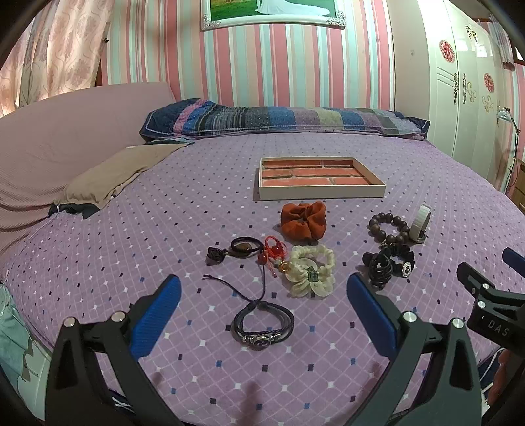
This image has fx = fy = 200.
To grasp the cream scrunchie at 308,277, what opening width is needed (inches)? Approx. 2.5 inches
Please identify which of the orange scrunchie at 303,221 and the shallow brick-lined tray at 285,178 is nearest the camera. The orange scrunchie
